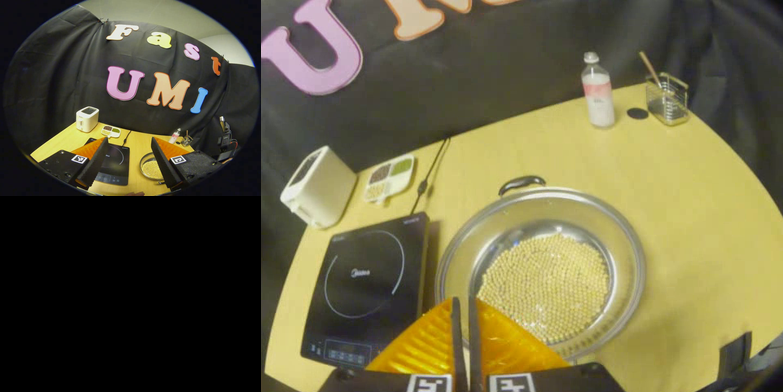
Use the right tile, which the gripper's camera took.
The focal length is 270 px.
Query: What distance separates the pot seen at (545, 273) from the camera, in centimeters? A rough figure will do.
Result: approximately 37 cm
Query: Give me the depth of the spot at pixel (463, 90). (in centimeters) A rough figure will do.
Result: approximately 60 cm
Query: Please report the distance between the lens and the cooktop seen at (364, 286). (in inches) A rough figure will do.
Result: approximately 14 in
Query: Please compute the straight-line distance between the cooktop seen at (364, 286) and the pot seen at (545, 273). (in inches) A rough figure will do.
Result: approximately 12 in
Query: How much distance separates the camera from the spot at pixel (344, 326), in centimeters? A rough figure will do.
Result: approximately 29 cm
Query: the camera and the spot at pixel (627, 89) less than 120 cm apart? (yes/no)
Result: yes
